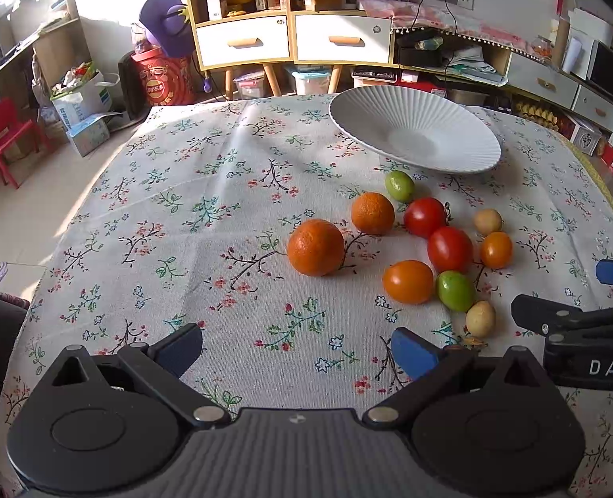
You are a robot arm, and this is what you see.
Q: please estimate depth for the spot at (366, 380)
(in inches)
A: Along the camera's viewing axis, the spot at (366, 380) is 6.7 in out.
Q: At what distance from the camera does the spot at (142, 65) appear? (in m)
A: The spot at (142, 65) has a depth from the camera of 0.942 m.
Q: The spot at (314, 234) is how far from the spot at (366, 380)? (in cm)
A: The distance separating the spot at (366, 380) and the spot at (314, 234) is roughly 10.1 cm.
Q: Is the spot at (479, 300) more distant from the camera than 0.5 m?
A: no
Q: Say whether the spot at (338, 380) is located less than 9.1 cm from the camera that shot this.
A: no
